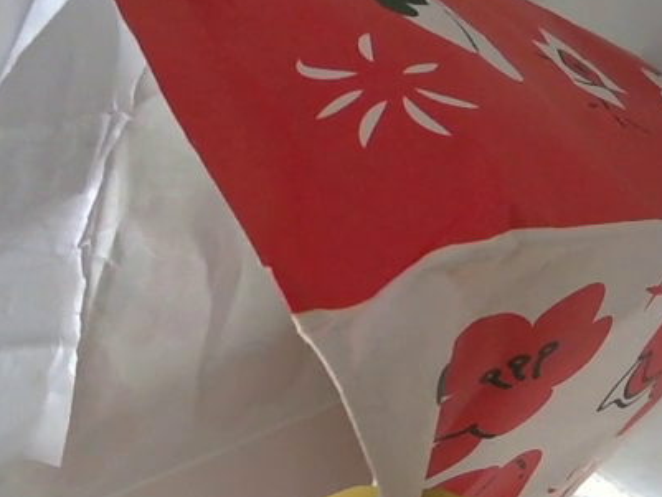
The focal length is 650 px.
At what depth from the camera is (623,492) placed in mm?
299

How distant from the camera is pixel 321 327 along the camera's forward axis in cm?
5.7

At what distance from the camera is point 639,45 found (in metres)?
0.29

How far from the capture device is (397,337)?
0.213 ft

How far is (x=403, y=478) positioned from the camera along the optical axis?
69 millimetres

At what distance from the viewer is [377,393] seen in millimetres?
64

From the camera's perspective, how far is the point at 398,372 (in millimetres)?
66
